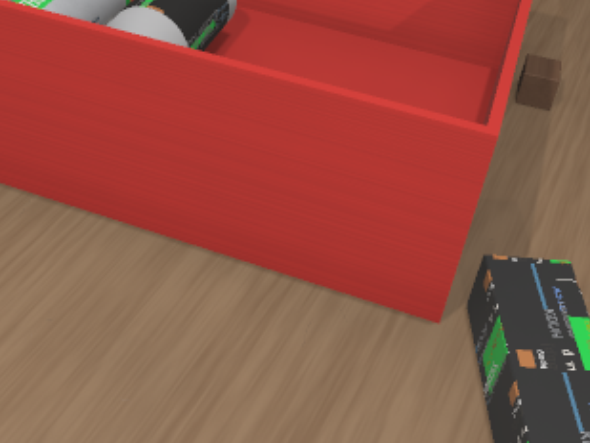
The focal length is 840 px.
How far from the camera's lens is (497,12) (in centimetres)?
59.1

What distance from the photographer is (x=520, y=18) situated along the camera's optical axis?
1.429 feet

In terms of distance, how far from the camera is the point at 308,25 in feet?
2.103

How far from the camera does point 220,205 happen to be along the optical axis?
43.5 centimetres

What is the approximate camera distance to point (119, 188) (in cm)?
45.1

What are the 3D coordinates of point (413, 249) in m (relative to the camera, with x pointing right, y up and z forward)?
(0.057, -0.013, 0.412)

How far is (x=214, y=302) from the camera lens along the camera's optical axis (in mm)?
433

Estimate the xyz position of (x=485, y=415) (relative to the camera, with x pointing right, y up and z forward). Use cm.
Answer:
(8.7, -8.9, 40.0)

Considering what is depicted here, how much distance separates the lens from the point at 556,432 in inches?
13.79

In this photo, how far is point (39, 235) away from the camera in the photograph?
1.489 ft

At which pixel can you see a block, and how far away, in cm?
[539, 83], 57.9 cm
